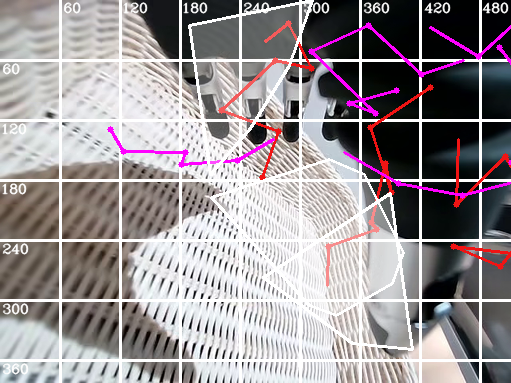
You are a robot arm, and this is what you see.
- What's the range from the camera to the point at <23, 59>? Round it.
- Depth: 11cm.
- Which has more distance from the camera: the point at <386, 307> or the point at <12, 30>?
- The point at <12, 30>, by depth.
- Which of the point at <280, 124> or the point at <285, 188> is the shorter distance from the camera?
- The nearer one is the point at <280, 124>.
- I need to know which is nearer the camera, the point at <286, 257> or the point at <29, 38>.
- The point at <29, 38> is closest.
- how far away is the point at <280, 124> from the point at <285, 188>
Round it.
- It comes to 8cm.
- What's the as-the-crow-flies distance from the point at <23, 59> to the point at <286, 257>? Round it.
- I'd say 23cm.
